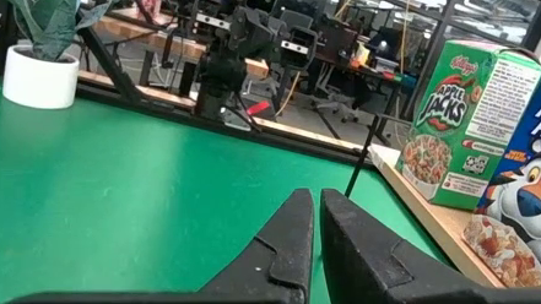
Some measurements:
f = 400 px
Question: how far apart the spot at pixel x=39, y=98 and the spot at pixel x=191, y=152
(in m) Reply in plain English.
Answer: About 0.226 m apart.

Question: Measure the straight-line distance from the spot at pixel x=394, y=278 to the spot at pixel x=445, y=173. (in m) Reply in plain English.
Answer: Somewhere around 0.318 m.

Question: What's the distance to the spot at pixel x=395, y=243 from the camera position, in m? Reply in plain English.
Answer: Close to 0.073 m.

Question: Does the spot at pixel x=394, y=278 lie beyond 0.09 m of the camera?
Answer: No

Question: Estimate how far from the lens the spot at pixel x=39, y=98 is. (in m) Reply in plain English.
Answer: Estimated at 0.565 m.

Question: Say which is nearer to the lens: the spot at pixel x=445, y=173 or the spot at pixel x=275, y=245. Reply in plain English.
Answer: Going with the spot at pixel x=275, y=245.

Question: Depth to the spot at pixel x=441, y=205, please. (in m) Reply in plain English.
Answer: Somewhere near 0.359 m.

